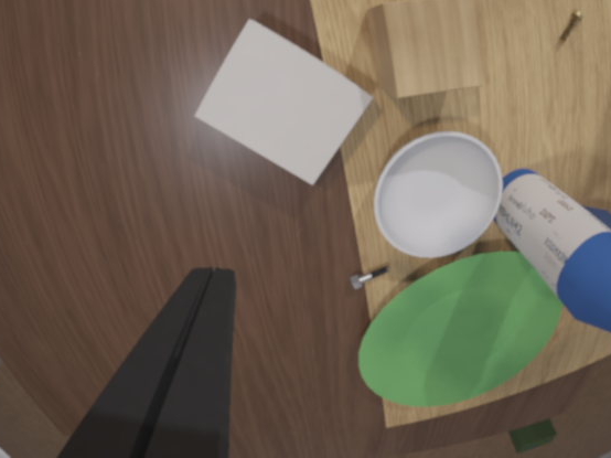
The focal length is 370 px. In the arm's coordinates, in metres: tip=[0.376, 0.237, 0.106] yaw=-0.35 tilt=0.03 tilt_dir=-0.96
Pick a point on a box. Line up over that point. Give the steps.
Box: pixel (282, 102)
Going straight down, the gripper lands at: (275, 111)
Error right in the picture ≈ 0.006 m
Error up in the picture ≈ 0.007 m
Picture right, in the arm's axes = (cos(yaw), sin(yaw)) = (cos(-0.35), sin(-0.35)) = (0.939, -0.343)
Picture up, in the arm's axes = (-sin(yaw), cos(yaw)) = (0.343, 0.939)
Move = error right × picture right + error up × picture up = 0.006 × (0.939, -0.343) + 0.007 × (0.343, 0.939) = (0.008, 0.005) m
Target = tip + move = (0.376, 0.237) + (0.008, 0.005) = (0.384, 0.242) m
Distance to move = √(0.008² + 0.005²) = 0.009 m
Already lined up (within 0.02 m)? 0.009 < 0.02, so yes
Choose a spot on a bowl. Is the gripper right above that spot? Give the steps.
Bowl: pixel (438, 193)
Going straight down, the gripper lands at: (275, 111)
Error right in the picture ≈ 0.138 m
Error up in the picture ≈ -0.076 m
Picture right, in the arm's axes = (cos(yaw), sin(yaw)) = (cos(-0.35), sin(-0.35)) = (0.939, -0.343)
Picture up, in the arm's axes = (-sin(yaw), cos(yaw)) = (0.343, 0.939)
Move = error right × picture right + error up × picture up = 0.138 × (0.939, -0.343) + (-0.076) × (0.343, 0.939) = (0.104, -0.119) m
Target = tip + move = (0.376, 0.237) + (0.104, -0.119) = (0.480, 0.118) m
Distance to move = √(0.104² + (-0.119)²) = 0.158 m
Lined up (within 0.02 m)? 0.158 ≥ 0.02, so no
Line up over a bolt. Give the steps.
Bolt: pixel (366, 277)
Going straight down, the gripper lands at: (275, 111)
Error right in the picture ≈ 0.079 m
Error up in the picture ≈ -0.161 m
Picture right, in the arm's axes = (cos(yaw), sin(yaw)) = (cos(-0.35), sin(-0.35)) = (0.939, -0.343)
Picture up, in the arm's axes = (-sin(yaw), cos(yaw)) = (0.343, 0.939)
Move = error right × picture right + error up × picture up = 0.079 × (0.939, -0.343) + (-0.161) × (0.343, 0.939) = (0.019, -0.178) m
Target = tip + move = (0.376, 0.237) + (0.019, -0.178) = (0.395, 0.059) m
Distance to move = √(0.019² + (-0.178)²) = 0.179 m
Already lined up (within 0.02 m)? 0.179 ≥ 0.02, so no
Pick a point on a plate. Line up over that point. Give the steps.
Plate: pixel (459, 331)
Going straight down, the gripper lands at: (275, 111)
Error right in the picture ≈ 0.200 m
Error up in the picture ≈ -0.253 m
Picture right, in the arm's axes = (cos(yaw), sin(yaw)) = (cos(-0.35), sin(-0.35)) = (0.939, -0.343)
Picture up, in the arm's axes = (-sin(yaw), cos(yaw)) = (0.343, 0.939)
Move = error right × picture right + error up × picture up = 0.200 × (0.939, -0.343) + (-0.253) × (0.343, 0.939) = (0.101, -0.306) m
Target = tip + move = (0.376, 0.237) + (0.101, -0.306) = (0.477, -0.069) m
Distance to move = √(0.101² + (-0.306)²) = 0.322 m
Already lined up (within 0.02 m)? 0.322 ≥ 0.02, so no
